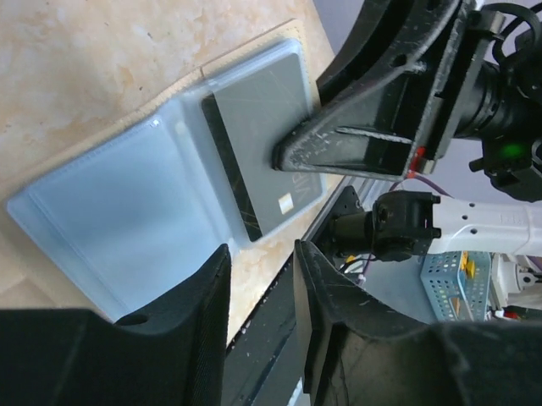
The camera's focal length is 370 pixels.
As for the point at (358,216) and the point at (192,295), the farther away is the point at (358,216).
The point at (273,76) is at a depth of 166 mm.
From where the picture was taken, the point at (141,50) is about 350 mm away.
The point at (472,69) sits 196 mm from the camera.
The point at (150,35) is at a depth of 360 mm.
